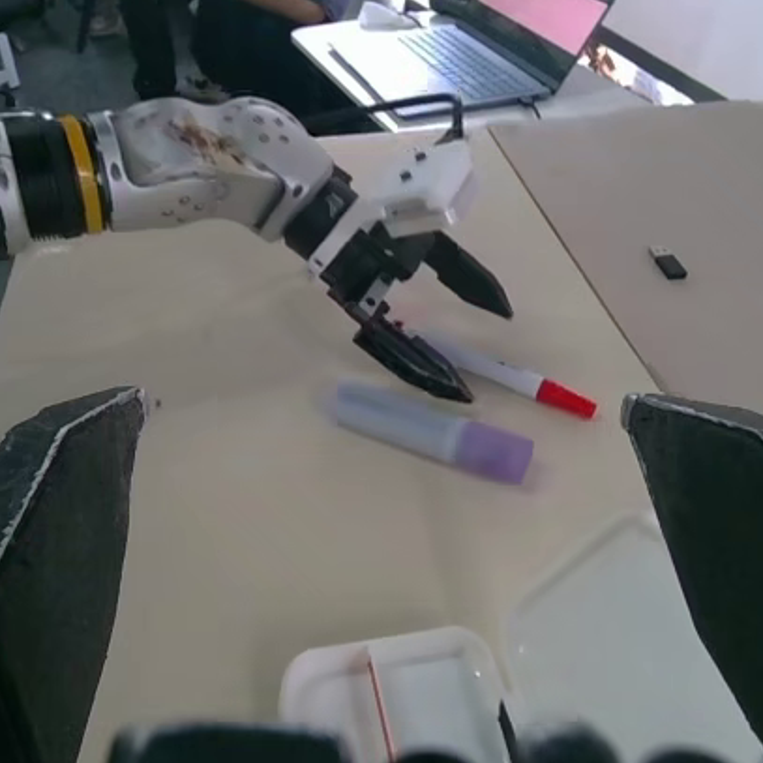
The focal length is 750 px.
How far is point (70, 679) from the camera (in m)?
0.073
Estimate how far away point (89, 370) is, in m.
0.427
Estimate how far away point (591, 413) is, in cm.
39.9
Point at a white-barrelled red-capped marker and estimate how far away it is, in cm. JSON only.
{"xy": [518, 379], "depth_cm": 41.5}
